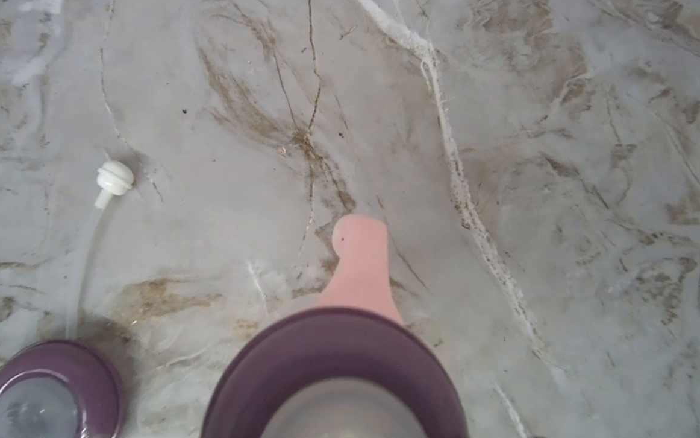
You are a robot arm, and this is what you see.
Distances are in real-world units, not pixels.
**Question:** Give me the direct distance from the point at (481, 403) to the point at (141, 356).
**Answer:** roughly 7.7 in

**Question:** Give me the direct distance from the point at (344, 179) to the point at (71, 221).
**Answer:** roughly 6.5 in

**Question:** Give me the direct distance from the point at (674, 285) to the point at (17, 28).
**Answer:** roughly 17.3 in

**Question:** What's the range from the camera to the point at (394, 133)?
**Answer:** roughly 10.3 in

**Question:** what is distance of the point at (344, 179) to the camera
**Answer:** roughly 9.9 in

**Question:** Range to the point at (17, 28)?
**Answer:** roughly 9.7 in

